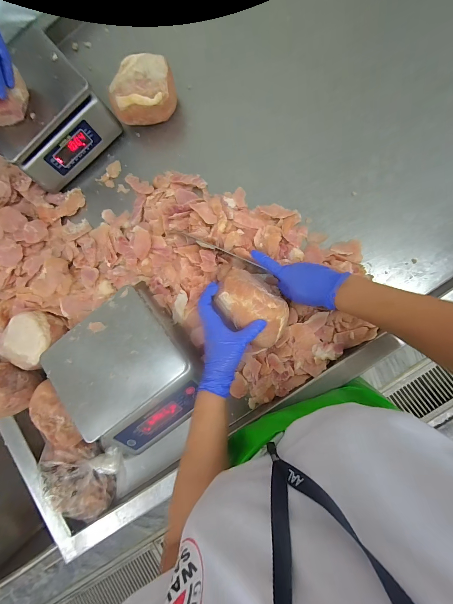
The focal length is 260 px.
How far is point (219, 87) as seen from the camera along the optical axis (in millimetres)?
621

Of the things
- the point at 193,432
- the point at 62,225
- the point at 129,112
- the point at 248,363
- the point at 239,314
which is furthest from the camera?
the point at 62,225

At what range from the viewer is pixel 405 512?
0.161 metres

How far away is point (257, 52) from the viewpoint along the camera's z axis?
59.3 cm

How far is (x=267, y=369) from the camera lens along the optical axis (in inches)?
19.11

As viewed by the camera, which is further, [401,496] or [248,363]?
[248,363]

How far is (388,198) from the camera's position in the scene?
525mm

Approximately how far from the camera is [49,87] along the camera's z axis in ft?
1.833

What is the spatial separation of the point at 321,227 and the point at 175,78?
0.500 meters

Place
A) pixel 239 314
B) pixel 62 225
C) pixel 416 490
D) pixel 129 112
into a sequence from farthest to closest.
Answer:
pixel 62 225, pixel 129 112, pixel 239 314, pixel 416 490

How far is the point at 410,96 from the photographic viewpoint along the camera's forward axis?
1.795 feet

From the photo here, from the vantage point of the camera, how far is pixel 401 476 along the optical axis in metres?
0.178

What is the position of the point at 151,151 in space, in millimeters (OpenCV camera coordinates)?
(-178, -360, 624)

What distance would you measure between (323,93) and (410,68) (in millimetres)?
176

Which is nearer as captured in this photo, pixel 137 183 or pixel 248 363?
pixel 248 363

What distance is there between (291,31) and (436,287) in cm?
63.4

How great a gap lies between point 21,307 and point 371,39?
937mm

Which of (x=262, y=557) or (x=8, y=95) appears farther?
(x=8, y=95)

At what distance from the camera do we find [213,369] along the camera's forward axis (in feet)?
1.320

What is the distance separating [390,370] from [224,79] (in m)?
1.338

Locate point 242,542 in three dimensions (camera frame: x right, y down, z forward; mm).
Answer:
(12, 181, 197)

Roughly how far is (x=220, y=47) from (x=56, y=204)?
524mm

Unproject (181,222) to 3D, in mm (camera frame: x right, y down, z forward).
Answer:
(-96, -167, 553)
